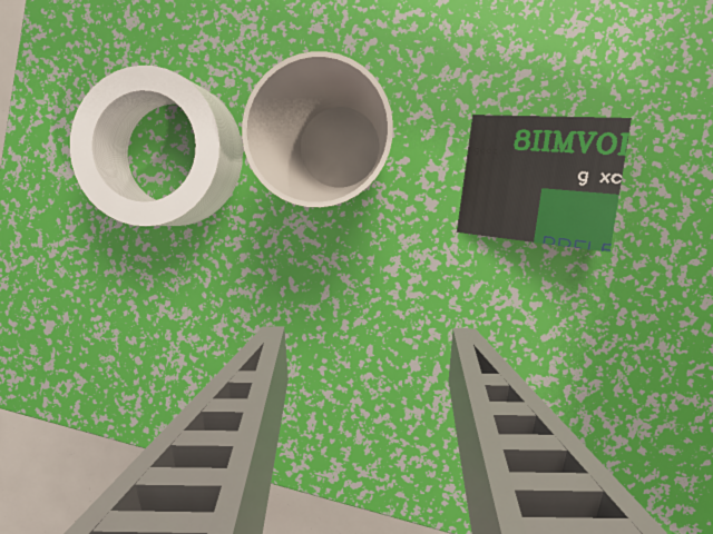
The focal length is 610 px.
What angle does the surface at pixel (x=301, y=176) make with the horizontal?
80°
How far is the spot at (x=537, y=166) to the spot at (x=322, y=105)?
155 millimeters
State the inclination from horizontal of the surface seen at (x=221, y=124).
89°
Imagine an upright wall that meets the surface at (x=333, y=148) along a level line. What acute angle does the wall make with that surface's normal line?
0°
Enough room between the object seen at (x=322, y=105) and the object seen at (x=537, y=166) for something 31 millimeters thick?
Yes
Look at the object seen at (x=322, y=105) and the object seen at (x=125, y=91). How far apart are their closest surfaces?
34 millimeters
